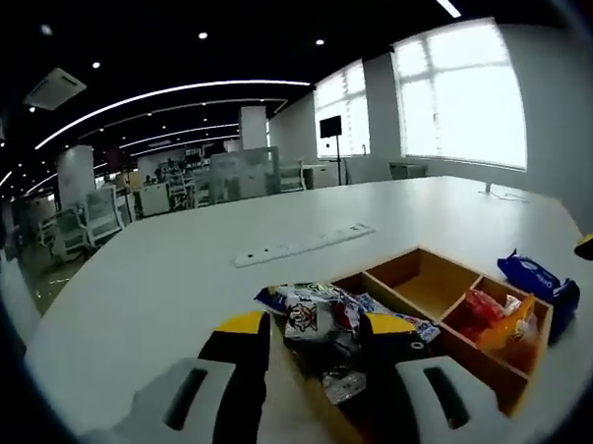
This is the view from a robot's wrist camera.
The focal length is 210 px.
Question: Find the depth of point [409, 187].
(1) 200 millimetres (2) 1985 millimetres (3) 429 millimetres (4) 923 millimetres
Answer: 4

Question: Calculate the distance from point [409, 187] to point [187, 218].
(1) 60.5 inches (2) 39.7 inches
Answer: 2

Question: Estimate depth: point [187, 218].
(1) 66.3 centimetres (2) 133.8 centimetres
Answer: 1

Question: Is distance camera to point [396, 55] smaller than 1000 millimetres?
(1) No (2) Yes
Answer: 1

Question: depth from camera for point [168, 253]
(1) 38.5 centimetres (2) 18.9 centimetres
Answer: 1

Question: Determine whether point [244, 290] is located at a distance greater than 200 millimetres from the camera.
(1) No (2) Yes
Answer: 2

